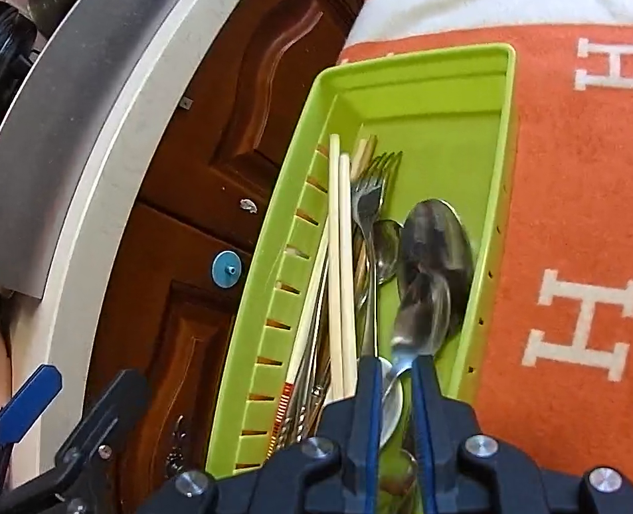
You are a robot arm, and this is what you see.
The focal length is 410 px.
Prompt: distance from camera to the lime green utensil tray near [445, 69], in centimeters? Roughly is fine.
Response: The range from the camera to the lime green utensil tray near [445, 69] is 19 cm.

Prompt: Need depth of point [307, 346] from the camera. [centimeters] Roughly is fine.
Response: The depth of point [307, 346] is 21 cm.

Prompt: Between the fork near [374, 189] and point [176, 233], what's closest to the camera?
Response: Between the fork near [374, 189] and point [176, 233], the lens is nearest to the fork near [374, 189].

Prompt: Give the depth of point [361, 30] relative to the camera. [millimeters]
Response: Seen from the camera, point [361, 30] lies at a depth of 292 mm.

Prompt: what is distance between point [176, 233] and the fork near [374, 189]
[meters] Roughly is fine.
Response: Going straight from point [176, 233] to the fork near [374, 189] covers 0.21 m.

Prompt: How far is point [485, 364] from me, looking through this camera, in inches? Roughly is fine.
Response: From where the picture was taken, point [485, 364] is about 6 in away.

